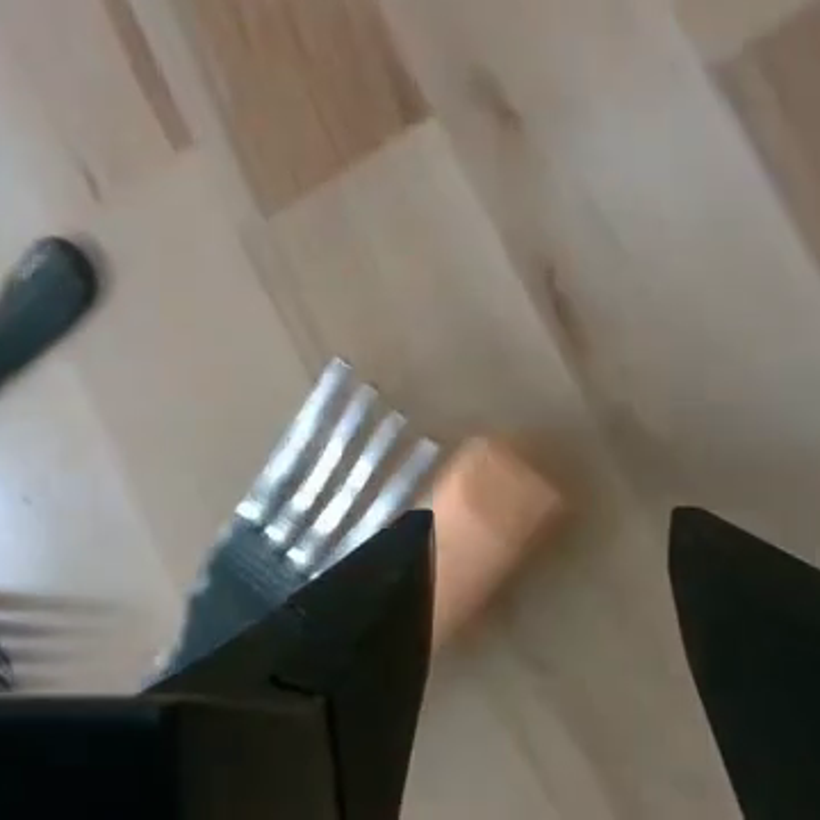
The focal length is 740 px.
(1) If this photo were turned upside down, would the orange handle at (493, 506) show up to the right or left of the fork at (306, 493)?
Solution: Left.
(2) Suppose the camera faces due south. Is the fork at (306, 493) on the west or east side of the orange handle at (493, 506)?
Solution: East.
